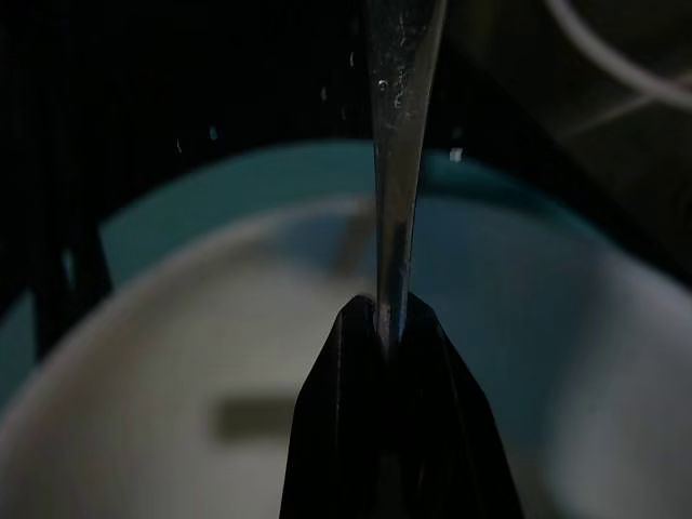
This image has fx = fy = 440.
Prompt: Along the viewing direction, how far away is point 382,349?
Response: It's 0.085 metres away.

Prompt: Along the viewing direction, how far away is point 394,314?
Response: It's 0.085 metres away.

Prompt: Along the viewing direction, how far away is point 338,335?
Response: It's 0.084 metres away.

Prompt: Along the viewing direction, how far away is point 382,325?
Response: It's 0.086 metres away.

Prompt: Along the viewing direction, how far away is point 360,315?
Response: It's 0.089 metres away.

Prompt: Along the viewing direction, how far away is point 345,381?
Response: It's 0.074 metres away.

